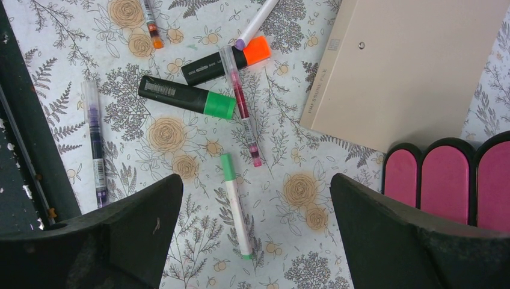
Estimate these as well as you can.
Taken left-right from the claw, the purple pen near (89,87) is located 17.6 cm to the left.
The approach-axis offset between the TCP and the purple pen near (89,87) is 14.0 cm.
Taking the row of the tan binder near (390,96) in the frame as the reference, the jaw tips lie below it.
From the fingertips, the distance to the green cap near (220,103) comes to 16.2 cm.
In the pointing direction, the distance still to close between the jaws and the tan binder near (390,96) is 17.7 cm.
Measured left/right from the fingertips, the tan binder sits 16.9 cm to the right.
